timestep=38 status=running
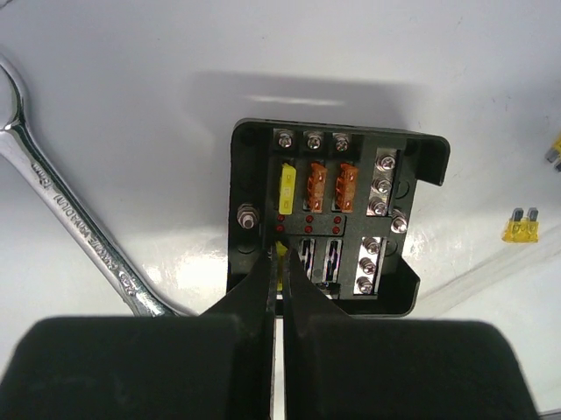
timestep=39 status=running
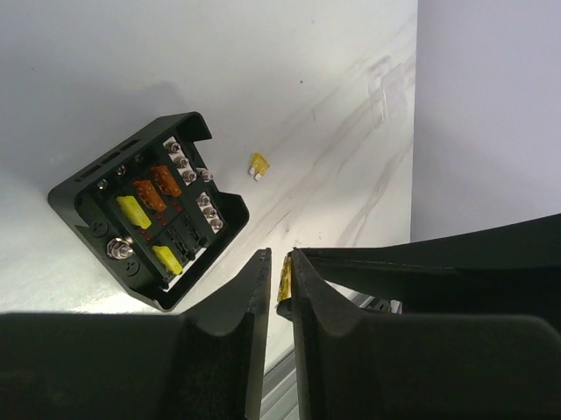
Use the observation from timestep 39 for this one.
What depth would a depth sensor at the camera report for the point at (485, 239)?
14.1cm
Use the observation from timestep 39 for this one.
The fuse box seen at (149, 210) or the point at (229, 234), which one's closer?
The fuse box seen at (149, 210)
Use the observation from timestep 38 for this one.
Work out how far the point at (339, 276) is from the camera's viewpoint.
16.0cm
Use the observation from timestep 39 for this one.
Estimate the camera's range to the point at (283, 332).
35.4cm
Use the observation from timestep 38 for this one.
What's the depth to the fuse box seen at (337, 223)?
15.1cm
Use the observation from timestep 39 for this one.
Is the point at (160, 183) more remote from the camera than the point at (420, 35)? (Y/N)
N
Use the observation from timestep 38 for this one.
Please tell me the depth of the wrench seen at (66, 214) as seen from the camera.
15.7cm
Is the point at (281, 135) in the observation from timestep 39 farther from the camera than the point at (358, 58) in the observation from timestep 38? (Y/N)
Y
